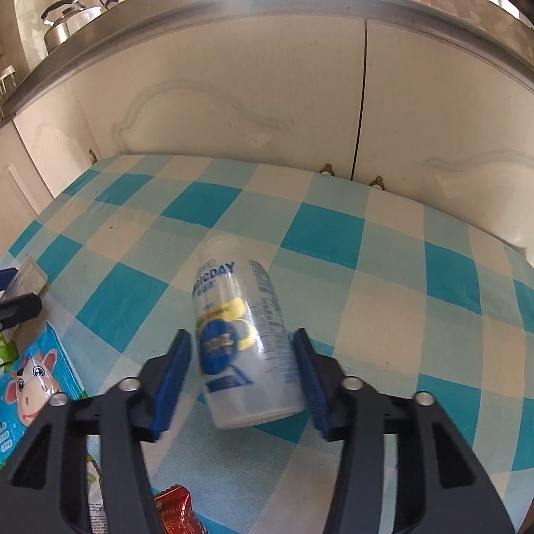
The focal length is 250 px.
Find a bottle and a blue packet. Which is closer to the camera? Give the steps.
Bottle: pixel (251, 379), depth ≈ 8.8 cm
Blue packet: pixel (43, 371), depth ≈ 11.6 cm
Compare the depths: 8.8 < 11.6
Closer: bottle
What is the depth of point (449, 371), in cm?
10.7
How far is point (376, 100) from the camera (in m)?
0.153
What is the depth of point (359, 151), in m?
0.200
